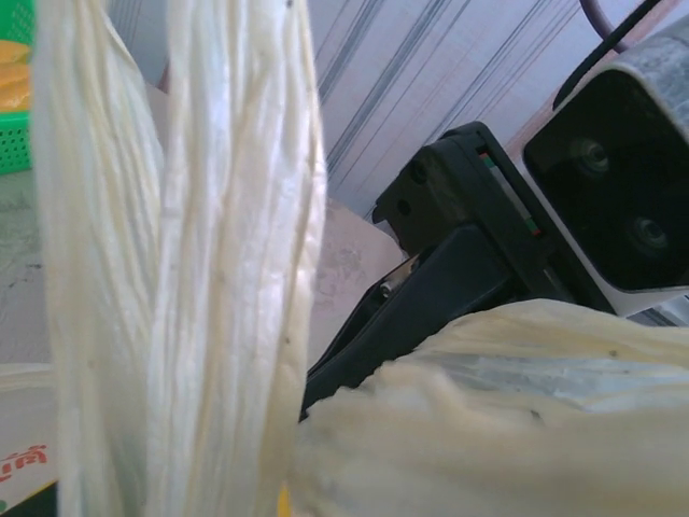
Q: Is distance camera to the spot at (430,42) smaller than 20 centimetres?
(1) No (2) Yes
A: (1)
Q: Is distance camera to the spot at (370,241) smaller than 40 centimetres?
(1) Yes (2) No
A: (2)
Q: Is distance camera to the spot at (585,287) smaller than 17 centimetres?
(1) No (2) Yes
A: (2)
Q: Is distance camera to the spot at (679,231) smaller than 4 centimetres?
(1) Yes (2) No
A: (2)
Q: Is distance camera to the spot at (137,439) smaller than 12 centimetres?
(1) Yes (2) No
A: (1)
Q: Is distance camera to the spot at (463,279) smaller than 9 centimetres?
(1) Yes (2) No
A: (2)
